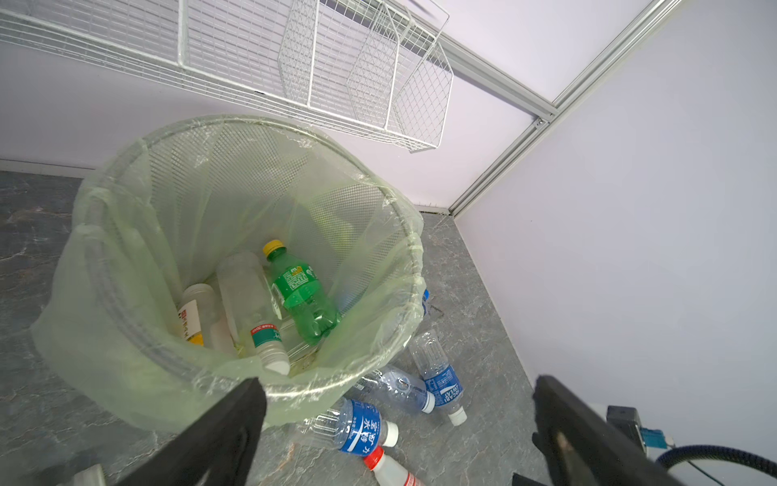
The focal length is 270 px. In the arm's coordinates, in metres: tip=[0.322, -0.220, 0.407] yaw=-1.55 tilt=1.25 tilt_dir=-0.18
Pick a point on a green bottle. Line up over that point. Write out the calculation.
Green bottle: at (298, 289)
Where the gripper would land: (233, 474)
Offset right in the image ≈ 0.006 m
Offset up in the image ≈ 0.194 m
Image right, in the arm's axes = (cos(yaw), sin(yaw)) = (cos(-1.55), sin(-1.55)) = (0.021, -1.000)
Image up, in the arm's axes = (-sin(yaw), cos(yaw)) = (1.000, 0.021)
Move = offset right * image right + offset up * image up = 0.006 * (0.021, -1.000) + 0.194 * (1.000, 0.021) = (0.194, -0.002) m
New position = tip + move = (0.322, -0.220) + (0.194, -0.002) = (0.516, -0.222) m
Distance to move = sqrt(0.194^2 + (-0.002)^2) = 0.194 m
Lined up to begin with (within 0.02 m)? 0.194 >= 0.02, so no
